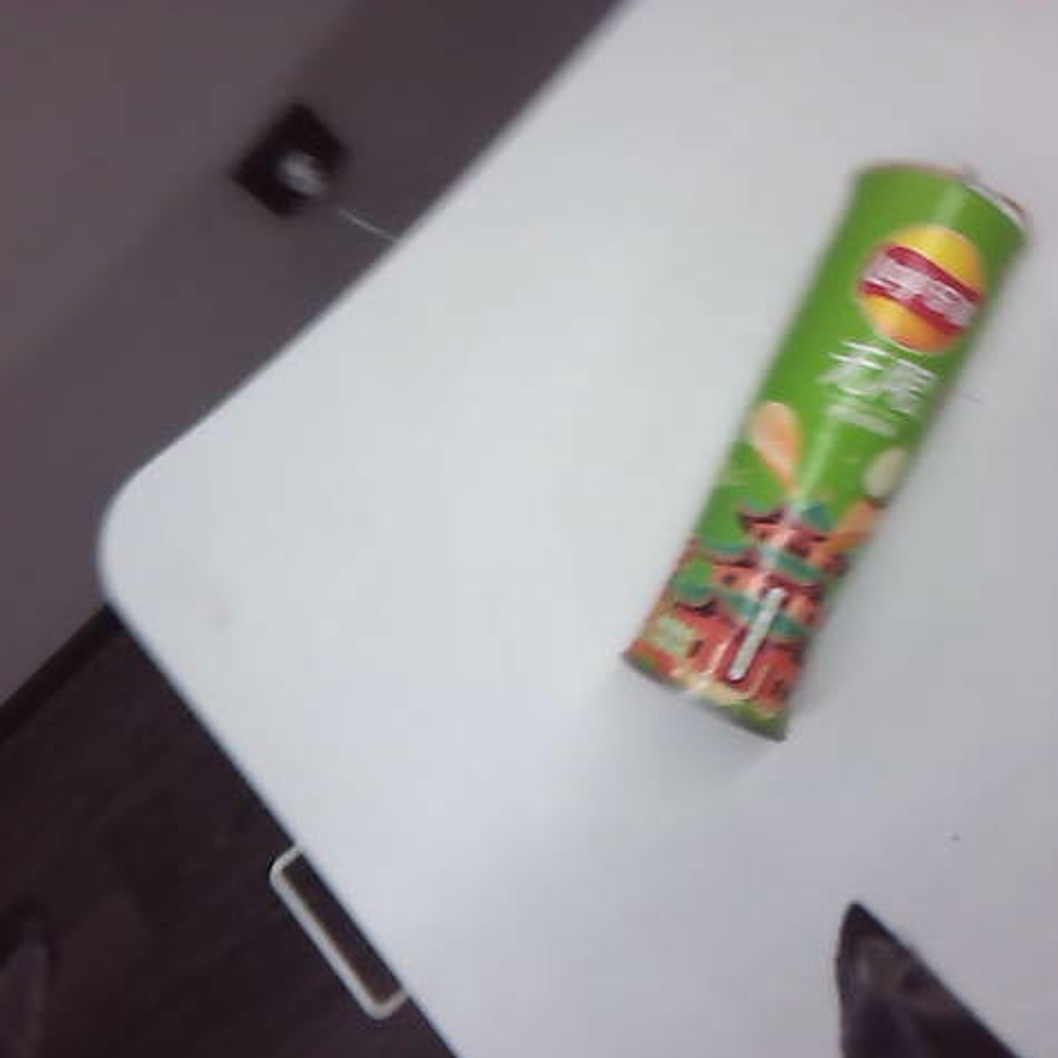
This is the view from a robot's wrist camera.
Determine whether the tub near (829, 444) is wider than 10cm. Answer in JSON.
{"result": false}
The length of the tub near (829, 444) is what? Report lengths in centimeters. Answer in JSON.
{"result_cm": 20.1}
